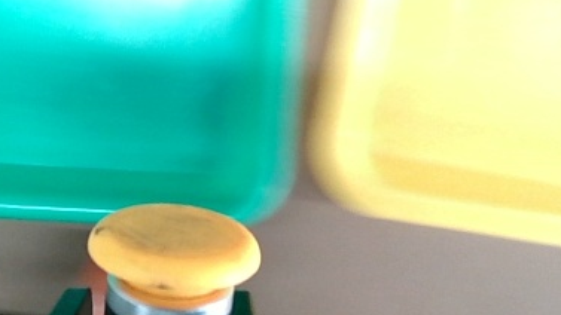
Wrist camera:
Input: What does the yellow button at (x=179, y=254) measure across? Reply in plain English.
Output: About 3.8 cm, judging by the image.
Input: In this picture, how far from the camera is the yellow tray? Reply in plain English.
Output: Its depth is about 29.3 cm.
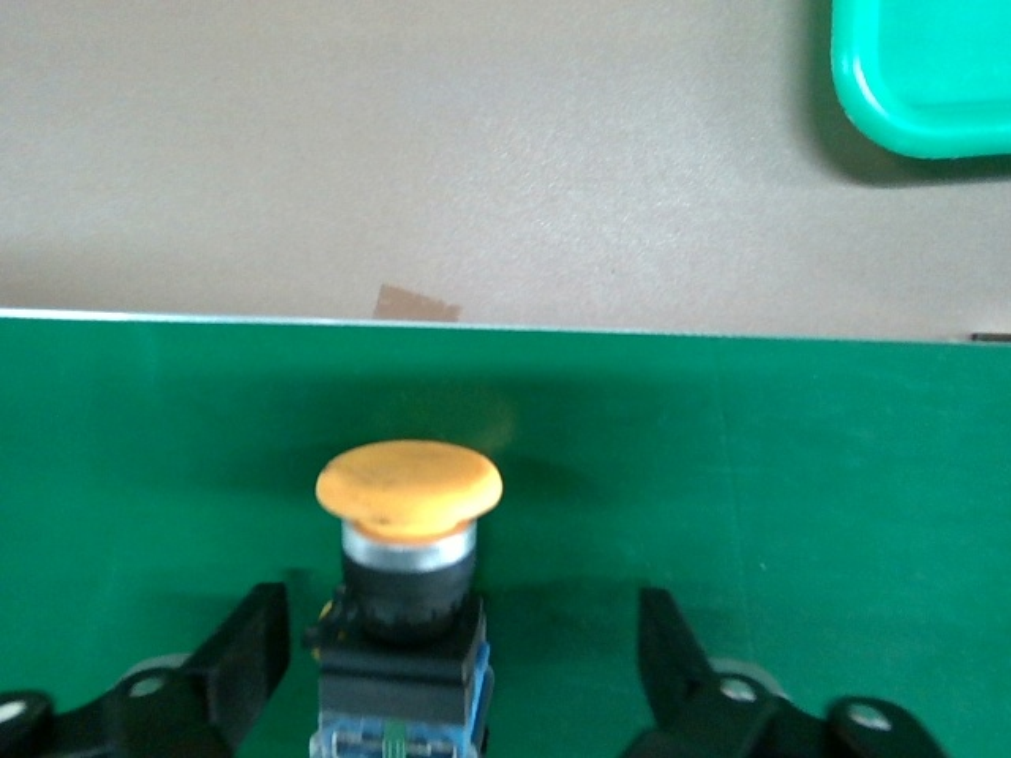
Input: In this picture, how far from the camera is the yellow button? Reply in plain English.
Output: Its depth is about 12.5 cm.
